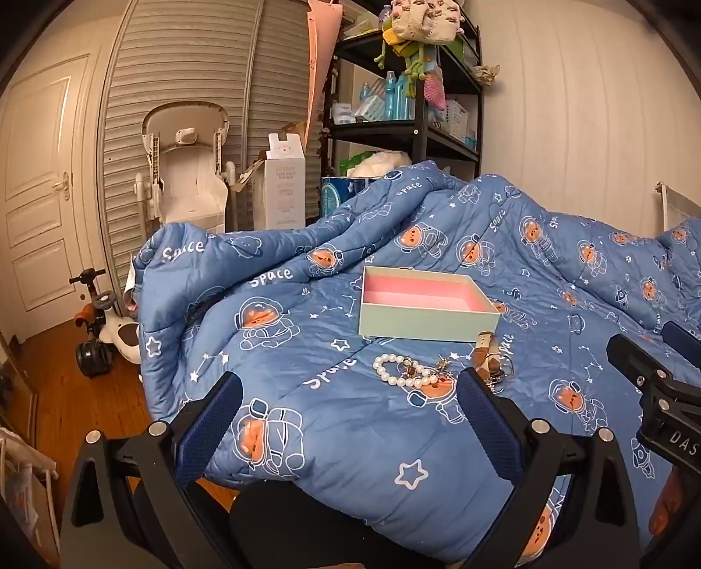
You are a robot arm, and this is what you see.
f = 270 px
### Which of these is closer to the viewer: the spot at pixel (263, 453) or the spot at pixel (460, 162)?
spot at pixel (263, 453)

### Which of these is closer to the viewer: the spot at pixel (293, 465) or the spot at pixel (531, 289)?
spot at pixel (293, 465)

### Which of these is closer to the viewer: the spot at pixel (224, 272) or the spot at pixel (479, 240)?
spot at pixel (224, 272)

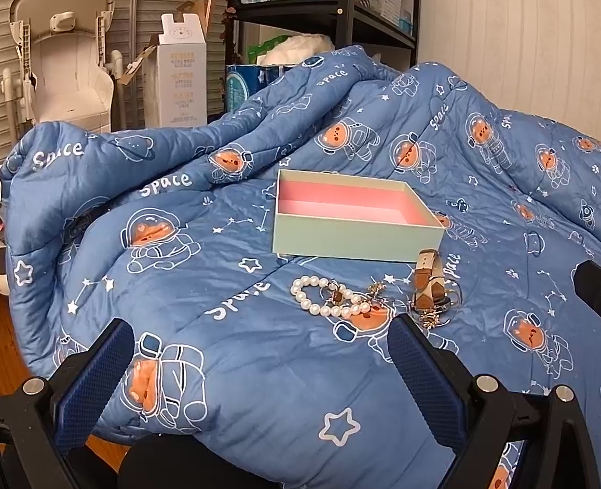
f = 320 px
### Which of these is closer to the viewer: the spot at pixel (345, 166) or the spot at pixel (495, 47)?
spot at pixel (345, 166)

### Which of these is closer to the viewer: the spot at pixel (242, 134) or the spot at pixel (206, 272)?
spot at pixel (206, 272)

